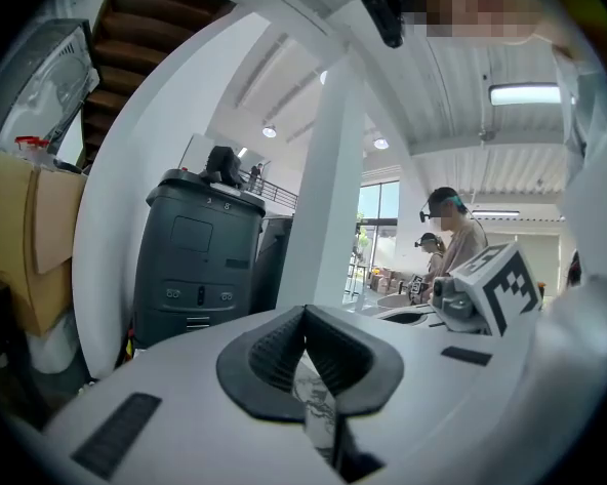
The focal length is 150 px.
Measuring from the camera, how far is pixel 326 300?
61.5 cm

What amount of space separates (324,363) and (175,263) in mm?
658

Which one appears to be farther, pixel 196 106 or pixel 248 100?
pixel 248 100

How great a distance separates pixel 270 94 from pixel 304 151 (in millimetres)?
2483

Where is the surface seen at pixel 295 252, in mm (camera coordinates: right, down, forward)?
(-35, 47, 703)

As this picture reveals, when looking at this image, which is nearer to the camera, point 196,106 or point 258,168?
point 196,106

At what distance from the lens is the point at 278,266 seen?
1044 mm

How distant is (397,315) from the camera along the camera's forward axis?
15.8 centimetres

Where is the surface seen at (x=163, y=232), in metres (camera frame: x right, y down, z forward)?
(-0.533, -0.031, 0.470)

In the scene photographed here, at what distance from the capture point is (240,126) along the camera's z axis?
4280mm

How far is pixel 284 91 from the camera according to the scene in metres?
3.289

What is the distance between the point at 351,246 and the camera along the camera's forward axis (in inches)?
27.49

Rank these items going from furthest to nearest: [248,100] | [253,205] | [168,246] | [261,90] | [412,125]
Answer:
[248,100] > [261,90] > [412,125] > [253,205] > [168,246]

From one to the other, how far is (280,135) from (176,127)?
17.847ft

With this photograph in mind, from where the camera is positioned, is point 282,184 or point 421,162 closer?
point 421,162

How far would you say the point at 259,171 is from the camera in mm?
5582

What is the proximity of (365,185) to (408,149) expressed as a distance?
196.60 inches

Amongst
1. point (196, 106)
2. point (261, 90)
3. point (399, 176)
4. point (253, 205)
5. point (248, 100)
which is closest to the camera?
point (253, 205)

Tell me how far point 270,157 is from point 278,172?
68.6 centimetres

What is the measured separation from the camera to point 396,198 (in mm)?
5281

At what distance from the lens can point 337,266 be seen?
64.4 cm

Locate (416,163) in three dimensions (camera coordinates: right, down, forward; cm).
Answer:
(178.8, -121.5, 192.8)
